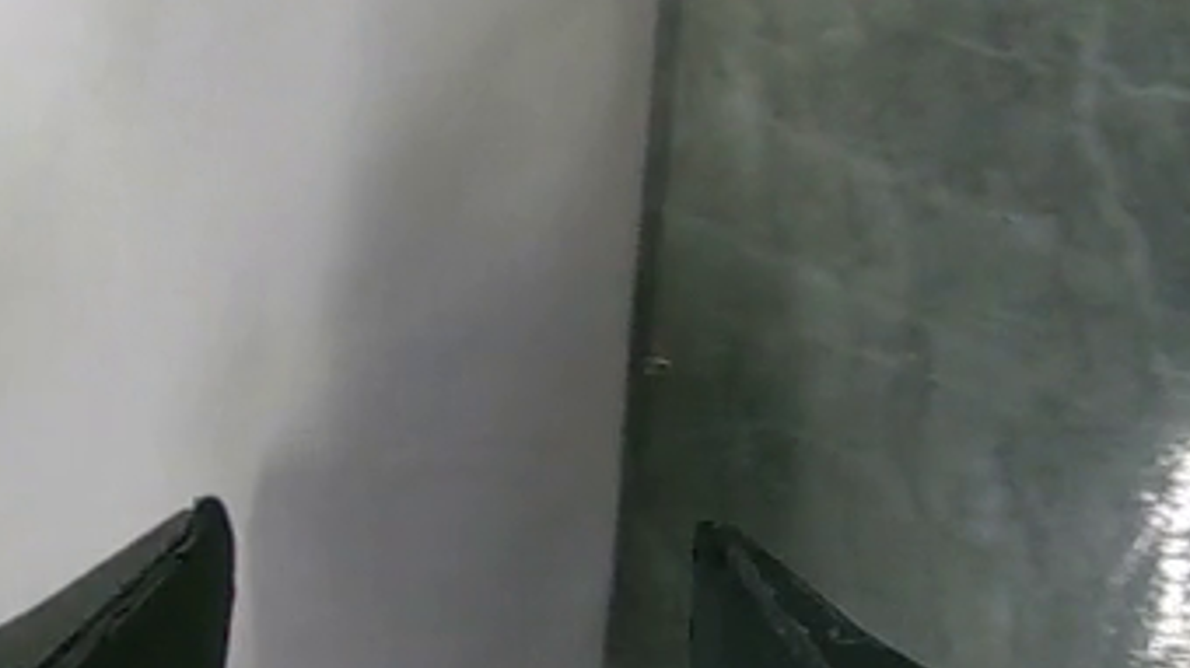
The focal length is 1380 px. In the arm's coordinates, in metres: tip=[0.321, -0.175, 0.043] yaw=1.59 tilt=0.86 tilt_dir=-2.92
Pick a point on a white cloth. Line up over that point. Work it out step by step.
White cloth: pixel (99, 138)
Spot straight below the gripper: (523, 514)
Gap right in the picture ≈ -0.056 m
Gap up in the picture ≈ 0.049 m
Picture right, in the arm's axes = (cos(yaw), sin(yaw)) = (cos(1.59), sin(1.59)) = (-0.019, 1.000)
Picture up, in the arm's axes = (-sin(yaw), cos(yaw)) = (-1.000, -0.019)
Move = gap right × picture right + gap up × picture up = -0.056 × (-0.019, 1.000) + 0.049 × (-1.000, -0.019) = (-0.048, -0.057) m
Goal = tip + move = (0.321, -0.175) + (-0.048, -0.057) = (0.273, -0.232) m
Distance to move = √((-0.048)² + (-0.057)²) = 0.075 m
Lined up already (within 0.02 m)? 0.075 ≥ 0.02, so no
